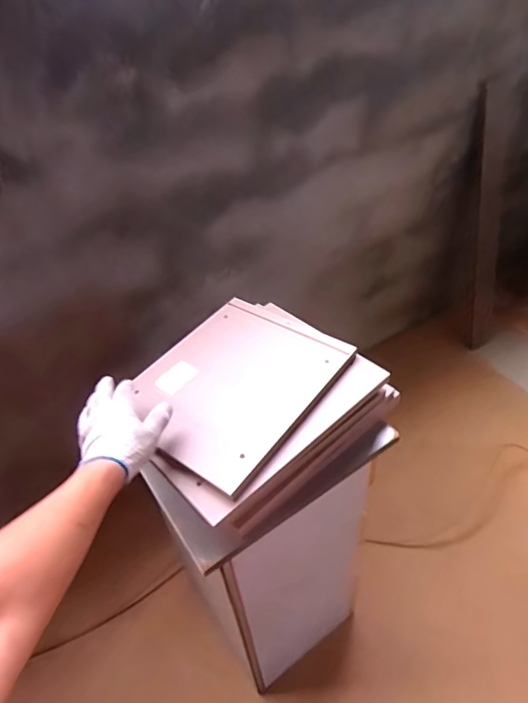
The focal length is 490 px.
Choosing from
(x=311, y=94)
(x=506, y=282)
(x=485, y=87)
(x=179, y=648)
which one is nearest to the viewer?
(x=311, y=94)

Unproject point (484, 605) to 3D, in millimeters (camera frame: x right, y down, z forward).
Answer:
(633, 729, 1394)

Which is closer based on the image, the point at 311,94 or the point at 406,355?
the point at 311,94

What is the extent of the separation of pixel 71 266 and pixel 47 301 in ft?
0.35

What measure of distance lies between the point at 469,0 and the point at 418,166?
46.0cm

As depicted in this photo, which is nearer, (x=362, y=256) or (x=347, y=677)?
(x=347, y=677)

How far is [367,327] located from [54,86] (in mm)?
1345

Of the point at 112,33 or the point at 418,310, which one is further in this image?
the point at 418,310

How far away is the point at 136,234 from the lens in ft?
3.99

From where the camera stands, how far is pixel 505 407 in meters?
1.83

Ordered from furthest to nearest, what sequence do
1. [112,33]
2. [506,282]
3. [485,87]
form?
[506,282] → [485,87] → [112,33]

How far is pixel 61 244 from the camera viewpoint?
1137mm

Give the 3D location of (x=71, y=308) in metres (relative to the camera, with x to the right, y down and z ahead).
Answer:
(-0.490, -0.109, 1.240)

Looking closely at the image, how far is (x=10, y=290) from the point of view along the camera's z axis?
111.9 cm

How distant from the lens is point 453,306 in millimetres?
2099

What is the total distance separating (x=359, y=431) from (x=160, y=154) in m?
0.78

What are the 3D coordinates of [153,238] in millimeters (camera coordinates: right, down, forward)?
(-281, -288, 1242)

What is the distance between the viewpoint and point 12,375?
124.8cm

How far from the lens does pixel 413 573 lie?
1.44 metres

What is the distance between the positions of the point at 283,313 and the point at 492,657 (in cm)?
114.3

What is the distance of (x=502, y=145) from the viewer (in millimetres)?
1851

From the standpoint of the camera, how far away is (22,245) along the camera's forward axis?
1.09 m

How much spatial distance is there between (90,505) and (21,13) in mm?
864
